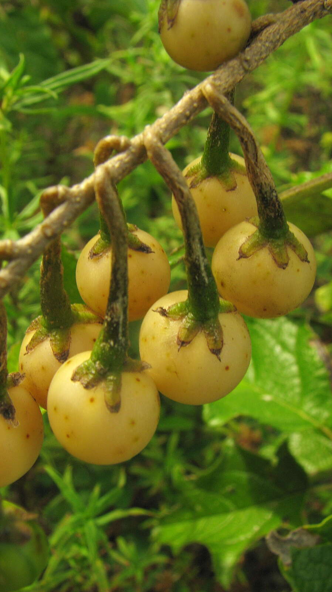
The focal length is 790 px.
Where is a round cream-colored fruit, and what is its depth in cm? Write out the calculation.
Location: (96, 418)
Opposite edges: (47, 405), (156, 426)
Apparent size = sqrt((156 - 47)^2 + (426 - 405)^2) = 111 px
Physical size ≈ 1.3 cm
Distance from the camera = focal length * physical size / apparent size = 790 * 1.3 / 111 = 9.3 cm
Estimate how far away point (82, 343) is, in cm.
9.9
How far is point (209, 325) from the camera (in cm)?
9.3
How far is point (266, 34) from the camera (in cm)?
10.2
